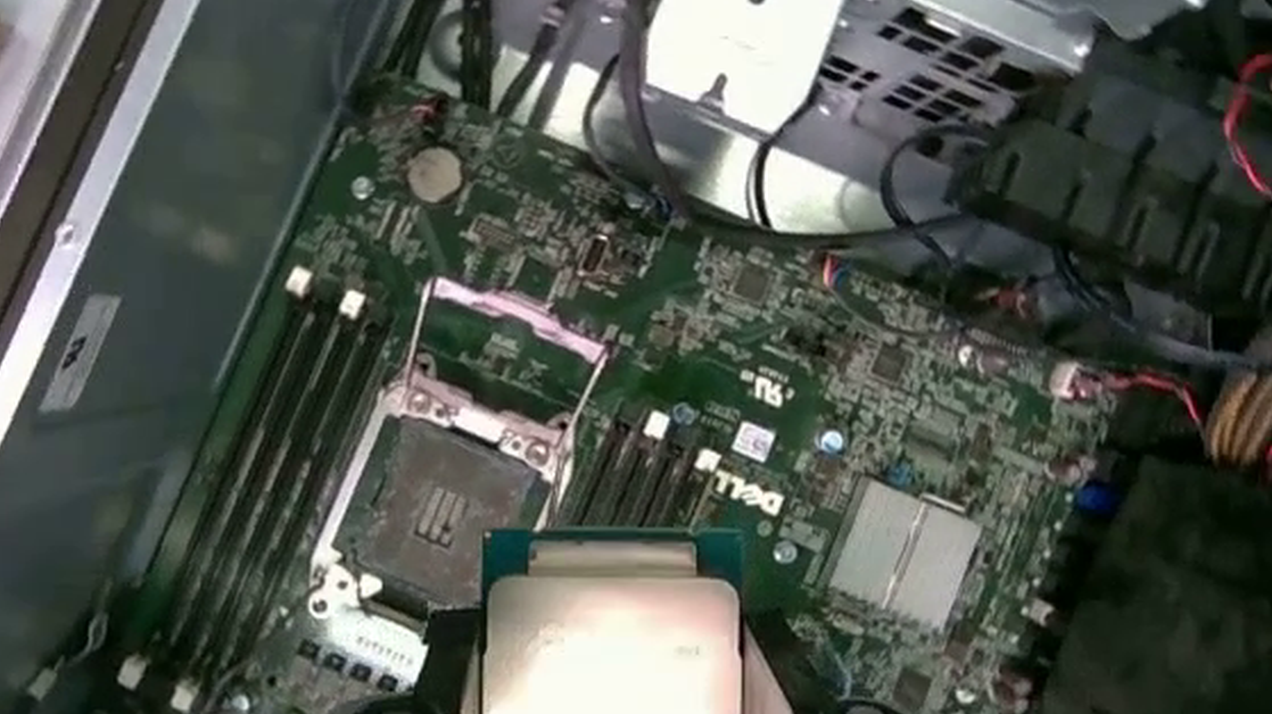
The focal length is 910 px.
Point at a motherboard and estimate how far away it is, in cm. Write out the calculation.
Location: (490, 342)
Edges: (232, 372), (1032, 695)
Size in pixels = √((1032 - 232)² + (695 - 372)²) = 863 px
Physical size ≈ 30.9 cm
Distance = focal length · physical size / size in pixels = 910 · 30.9 / 863 = 32.6 cm
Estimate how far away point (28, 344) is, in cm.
18.2
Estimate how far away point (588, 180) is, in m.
0.335
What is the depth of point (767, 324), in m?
0.333
